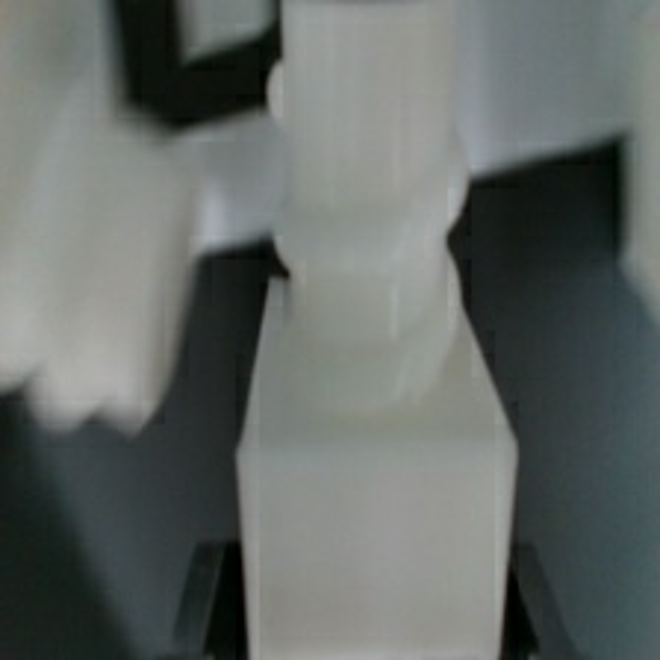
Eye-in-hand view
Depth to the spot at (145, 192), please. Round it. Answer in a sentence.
The spot at (145, 192) lies at roughly 8 cm from the camera.
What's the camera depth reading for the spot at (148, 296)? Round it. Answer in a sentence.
The spot at (148, 296) sits 9 cm from the camera.
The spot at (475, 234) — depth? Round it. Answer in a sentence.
The spot at (475, 234) is at a depth of 8 cm.
